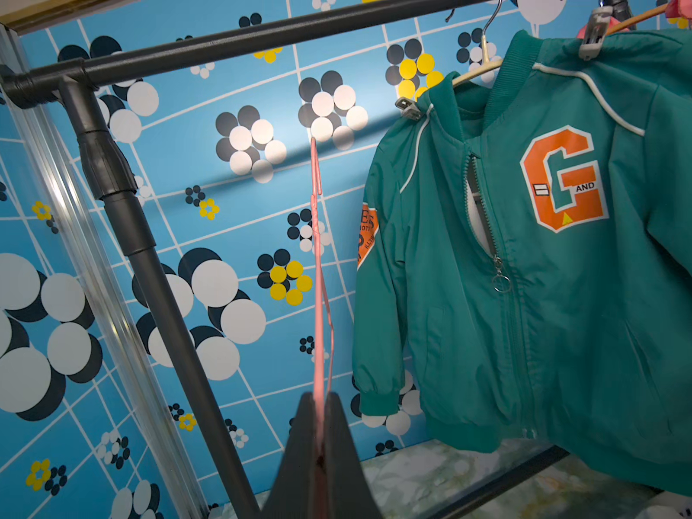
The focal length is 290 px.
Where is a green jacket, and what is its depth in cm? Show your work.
Pixel: (569, 359)
Edge pixels: (534, 38), (534, 437)
Apparent size = 437 − 38 = 399 px
Real size ≈ 46.1 cm
Distance = focal length × real size / apparent size = 290 × 46.1 / 399 = 33.5 cm
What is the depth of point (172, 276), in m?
0.595
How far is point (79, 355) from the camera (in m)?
0.508
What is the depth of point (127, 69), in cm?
24.4
